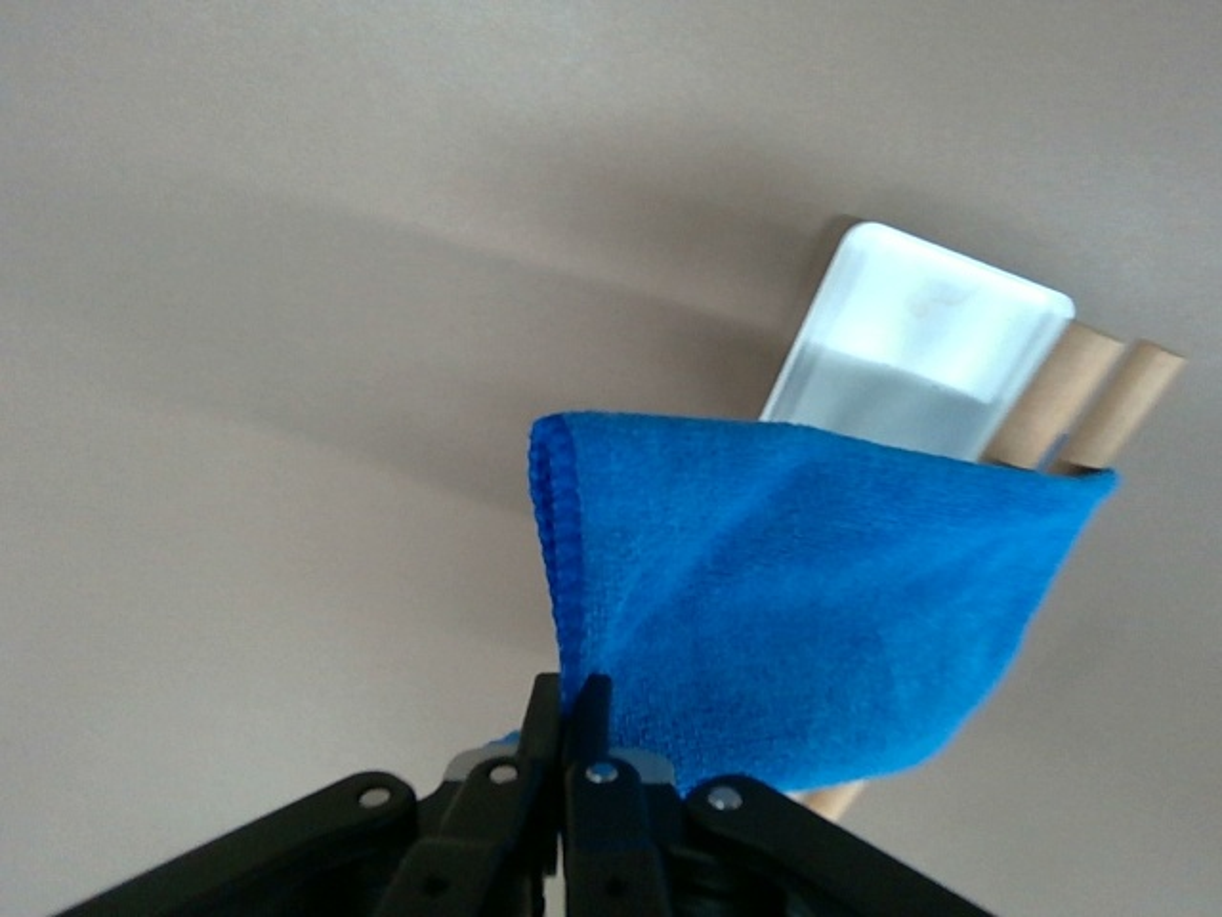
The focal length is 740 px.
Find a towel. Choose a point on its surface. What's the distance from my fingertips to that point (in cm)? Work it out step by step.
Where the fingertips would meet: pixel (570, 746), depth ≈ 16.4 cm
Towel: pixel (799, 600), depth ≈ 19.6 cm
Ahead = object depth - fingertip depth = 19.6 - 16.4 = 3.2 cm
Right of the fingertips ≈ 5.9 cm
Down from the fingertips ≈ -2.7 cm
Total distance = √(ahead² + right² + down²) = √(3.2² + 5.9² + (-2.7)²) = 7.2 cm
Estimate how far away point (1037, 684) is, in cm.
41.7
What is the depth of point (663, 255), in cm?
32.4
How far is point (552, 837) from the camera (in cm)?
12.9
